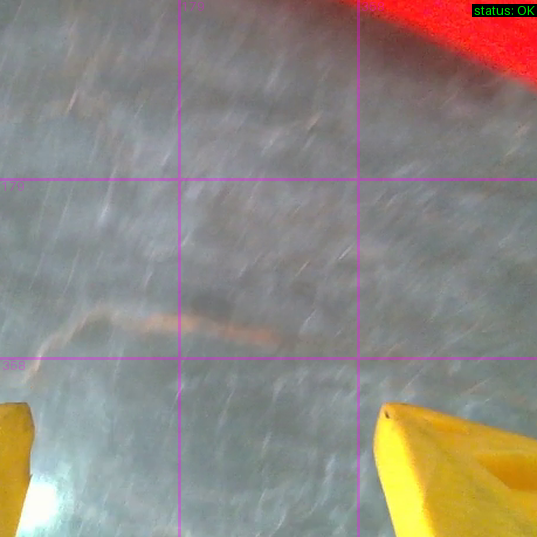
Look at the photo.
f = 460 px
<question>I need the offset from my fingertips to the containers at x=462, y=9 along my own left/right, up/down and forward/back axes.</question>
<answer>9.3 centimetres to the right, 8.0 centimetres up, 11.6 centimetres forward</answer>
